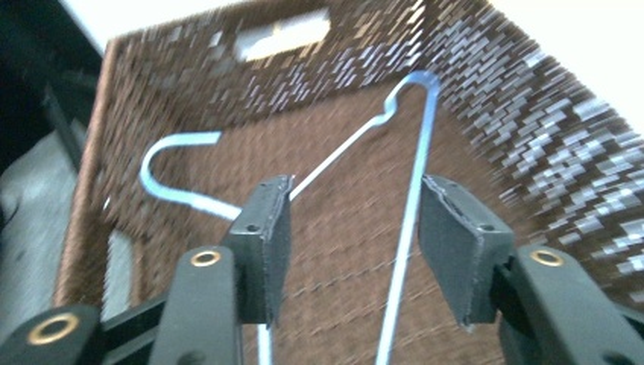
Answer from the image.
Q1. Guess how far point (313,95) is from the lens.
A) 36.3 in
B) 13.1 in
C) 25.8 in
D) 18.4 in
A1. B)

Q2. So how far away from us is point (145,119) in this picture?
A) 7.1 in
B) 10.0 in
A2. B)

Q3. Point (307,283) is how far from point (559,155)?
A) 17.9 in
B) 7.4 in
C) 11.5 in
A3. B)

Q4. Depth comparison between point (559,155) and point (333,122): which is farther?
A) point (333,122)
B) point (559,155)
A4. A)

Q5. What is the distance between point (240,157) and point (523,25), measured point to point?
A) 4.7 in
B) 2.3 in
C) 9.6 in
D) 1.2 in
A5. C)

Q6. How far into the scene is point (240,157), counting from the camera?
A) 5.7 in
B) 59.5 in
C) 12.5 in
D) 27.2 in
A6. C)

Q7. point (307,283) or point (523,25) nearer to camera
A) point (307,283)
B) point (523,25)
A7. B)

